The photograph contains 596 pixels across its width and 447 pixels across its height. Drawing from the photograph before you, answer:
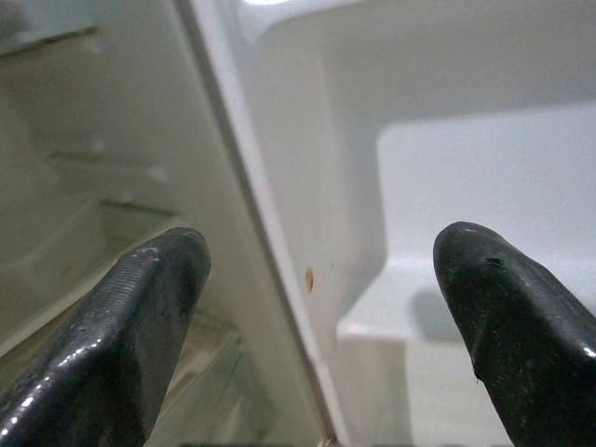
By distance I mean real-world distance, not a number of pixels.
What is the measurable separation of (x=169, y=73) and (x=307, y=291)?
207mm

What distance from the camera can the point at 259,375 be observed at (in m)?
0.543

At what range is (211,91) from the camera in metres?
0.247

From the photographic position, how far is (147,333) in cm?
6.6

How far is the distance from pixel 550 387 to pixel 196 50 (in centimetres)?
24.3

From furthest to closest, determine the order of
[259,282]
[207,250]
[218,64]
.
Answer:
[259,282] → [218,64] → [207,250]

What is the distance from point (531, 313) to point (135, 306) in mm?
67

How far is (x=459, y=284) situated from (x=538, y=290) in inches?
0.80

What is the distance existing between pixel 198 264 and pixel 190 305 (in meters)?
0.010

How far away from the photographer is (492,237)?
0.082 meters

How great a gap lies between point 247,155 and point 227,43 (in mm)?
75

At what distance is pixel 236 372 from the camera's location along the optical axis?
0.510m

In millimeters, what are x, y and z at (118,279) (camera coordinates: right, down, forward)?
(-32, 10, 67)

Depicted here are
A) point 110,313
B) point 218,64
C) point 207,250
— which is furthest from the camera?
point 218,64

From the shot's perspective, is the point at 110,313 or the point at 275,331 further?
the point at 275,331

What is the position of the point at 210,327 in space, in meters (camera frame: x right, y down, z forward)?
(-0.112, 0.128, 0.466)

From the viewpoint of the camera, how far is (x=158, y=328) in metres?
0.071

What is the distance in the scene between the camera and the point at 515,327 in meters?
0.068

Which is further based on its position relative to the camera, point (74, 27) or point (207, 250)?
point (74, 27)

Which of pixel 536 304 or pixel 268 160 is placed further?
pixel 268 160

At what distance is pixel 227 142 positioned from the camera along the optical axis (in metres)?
0.268

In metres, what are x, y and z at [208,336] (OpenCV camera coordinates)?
(-0.114, 0.137, 0.458)

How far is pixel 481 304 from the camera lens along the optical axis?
0.077 metres
